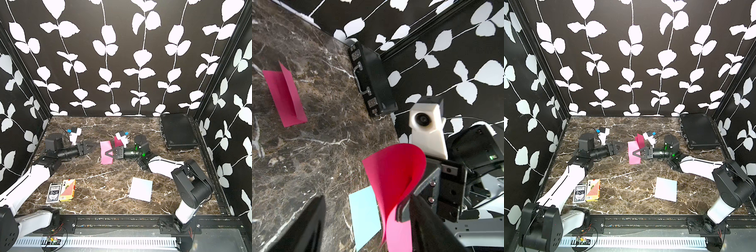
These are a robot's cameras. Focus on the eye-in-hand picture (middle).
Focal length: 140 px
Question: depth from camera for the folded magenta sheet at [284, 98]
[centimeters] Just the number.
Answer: 30.2

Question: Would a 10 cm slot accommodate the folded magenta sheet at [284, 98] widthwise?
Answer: yes

